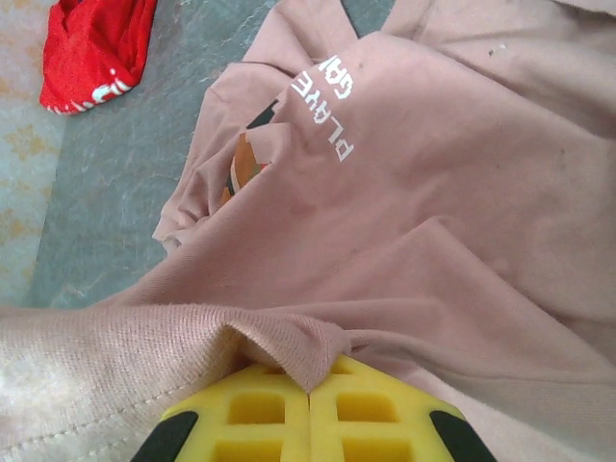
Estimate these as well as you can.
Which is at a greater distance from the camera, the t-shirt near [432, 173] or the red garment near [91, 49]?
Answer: the red garment
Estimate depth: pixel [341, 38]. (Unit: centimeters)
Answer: 26.7 centimeters
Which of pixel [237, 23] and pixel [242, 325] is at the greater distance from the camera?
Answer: pixel [237, 23]
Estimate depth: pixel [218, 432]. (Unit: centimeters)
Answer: 5.8 centimeters
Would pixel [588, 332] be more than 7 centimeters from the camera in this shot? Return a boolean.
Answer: true
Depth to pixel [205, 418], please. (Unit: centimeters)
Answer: 6.1 centimeters
